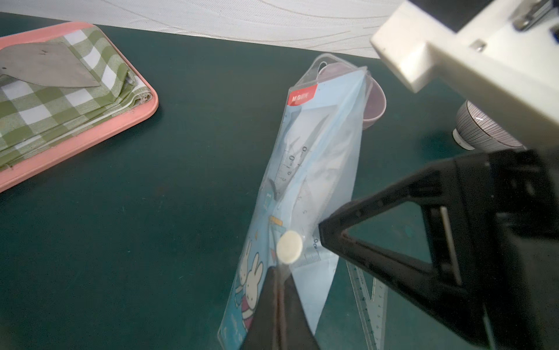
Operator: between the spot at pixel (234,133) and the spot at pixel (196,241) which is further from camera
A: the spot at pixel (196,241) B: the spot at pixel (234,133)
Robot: B
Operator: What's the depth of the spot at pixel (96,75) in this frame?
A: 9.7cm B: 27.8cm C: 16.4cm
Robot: B
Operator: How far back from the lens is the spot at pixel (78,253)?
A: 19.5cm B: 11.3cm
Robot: A
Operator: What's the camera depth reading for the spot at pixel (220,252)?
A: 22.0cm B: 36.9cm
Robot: A
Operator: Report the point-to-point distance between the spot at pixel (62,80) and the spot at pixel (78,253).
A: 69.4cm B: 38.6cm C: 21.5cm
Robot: C
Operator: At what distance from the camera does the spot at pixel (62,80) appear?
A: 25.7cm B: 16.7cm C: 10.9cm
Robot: A
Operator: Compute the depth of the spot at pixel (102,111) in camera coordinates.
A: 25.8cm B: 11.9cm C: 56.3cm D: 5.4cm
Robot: A
